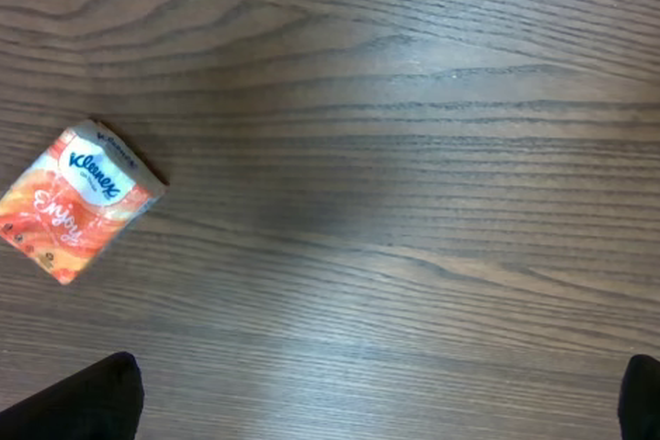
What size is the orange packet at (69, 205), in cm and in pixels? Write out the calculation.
Real size ~ 7.8 cm
Endpoints: (23, 252), (129, 146)
Apparent size = sqrt((129 - 23)**2 + (252 - 146)**2) = 150 px
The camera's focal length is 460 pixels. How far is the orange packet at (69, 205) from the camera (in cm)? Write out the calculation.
Distance = focal length * real size / apparent size = 460 * 7.8 / 150 = 23.9 cm
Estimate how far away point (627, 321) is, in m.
0.307
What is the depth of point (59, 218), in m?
0.234
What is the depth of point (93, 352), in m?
0.291
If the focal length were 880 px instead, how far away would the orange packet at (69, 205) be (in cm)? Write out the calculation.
Distance = focal length * real size / apparent size = 880 * 7.8 / 150 = 45.8 cm
